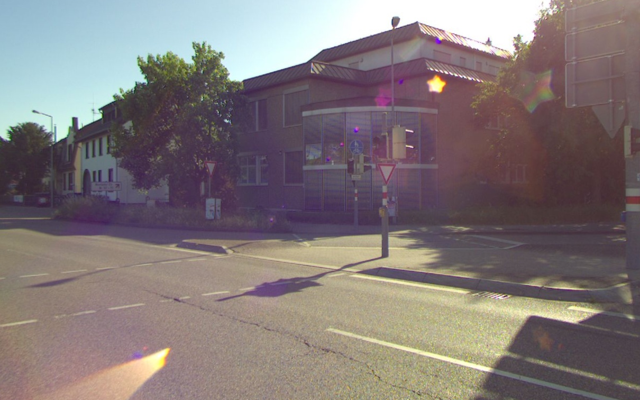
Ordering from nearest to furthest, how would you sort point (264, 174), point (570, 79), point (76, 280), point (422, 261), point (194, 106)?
point (76, 280), point (422, 261), point (570, 79), point (194, 106), point (264, 174)

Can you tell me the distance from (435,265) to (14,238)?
13025mm

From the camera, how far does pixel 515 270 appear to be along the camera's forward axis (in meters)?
9.34

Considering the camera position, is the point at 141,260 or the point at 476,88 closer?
the point at 141,260

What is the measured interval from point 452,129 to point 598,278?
86.3 feet

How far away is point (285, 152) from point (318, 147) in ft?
9.51

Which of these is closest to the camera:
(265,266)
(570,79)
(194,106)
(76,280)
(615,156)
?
(76,280)

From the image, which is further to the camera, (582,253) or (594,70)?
(582,253)

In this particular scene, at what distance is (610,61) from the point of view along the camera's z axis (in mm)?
11857

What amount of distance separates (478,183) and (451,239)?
811 inches

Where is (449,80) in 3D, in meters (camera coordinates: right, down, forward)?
(8.23, -7.37, 33.81)

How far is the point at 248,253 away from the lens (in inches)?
498

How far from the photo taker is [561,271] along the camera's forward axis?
9.50 m

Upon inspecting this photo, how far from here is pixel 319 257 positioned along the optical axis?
1194cm

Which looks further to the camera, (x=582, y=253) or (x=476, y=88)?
(x=476, y=88)

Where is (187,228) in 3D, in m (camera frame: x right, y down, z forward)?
(-5.32, 1.10, 20.87)

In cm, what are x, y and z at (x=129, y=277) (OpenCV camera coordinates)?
(-324, 127, 882)

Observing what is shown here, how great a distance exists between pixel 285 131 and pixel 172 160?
7608mm

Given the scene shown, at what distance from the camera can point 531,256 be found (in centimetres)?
1239

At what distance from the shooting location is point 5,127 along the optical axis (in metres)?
58.7

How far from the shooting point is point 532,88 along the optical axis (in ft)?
86.3

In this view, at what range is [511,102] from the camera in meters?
26.8

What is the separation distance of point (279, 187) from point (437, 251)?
23.0 metres
